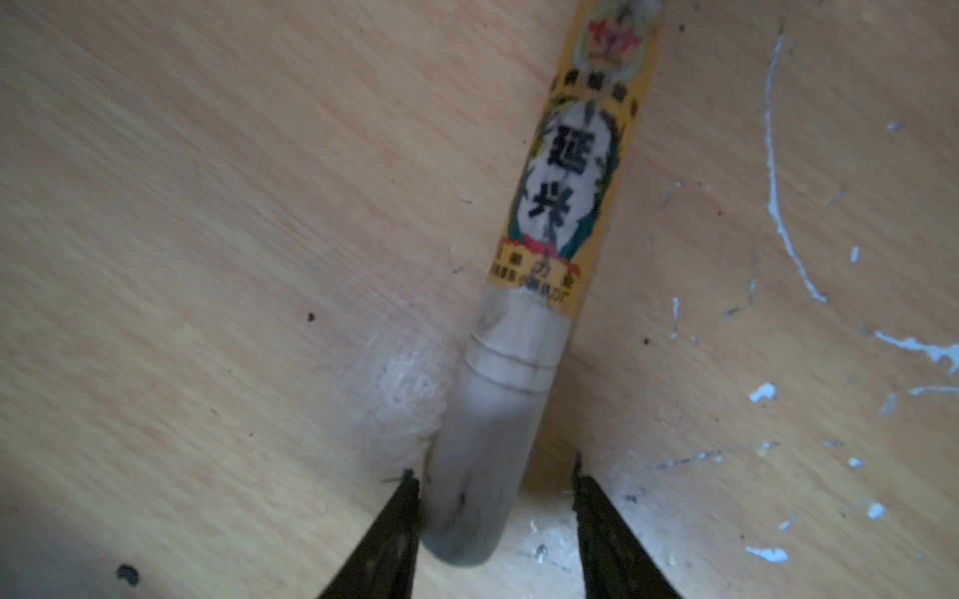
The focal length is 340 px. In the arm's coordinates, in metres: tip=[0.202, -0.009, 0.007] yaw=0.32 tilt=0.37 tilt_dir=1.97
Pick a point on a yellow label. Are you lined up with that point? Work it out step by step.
Yellow label: at (547, 252)
Where the gripper would land: (491, 493)
Error right in the picture ≈ 0.013 m
Error up in the picture ≈ 0.063 m
Picture right, in the arm's axes = (cos(yaw), sin(yaw)) = (cos(0.32), sin(0.32)) = (0.949, 0.315)
Picture up, in the arm's axes = (-sin(yaw), cos(yaw)) = (-0.315, 0.949)
Move = error right × picture right + error up × picture up = 0.013 × (0.949, 0.315) + 0.063 × (-0.315, 0.949) = (-0.008, 0.064) m
Target = tip + move = (0.202, -0.009) + (-0.008, 0.064) = (0.194, 0.055) m
Length of the move = √((-0.008)² + 0.064²) = 0.064 m
Lined up (within 0.02 m)? 0.064 ≥ 0.02, so no
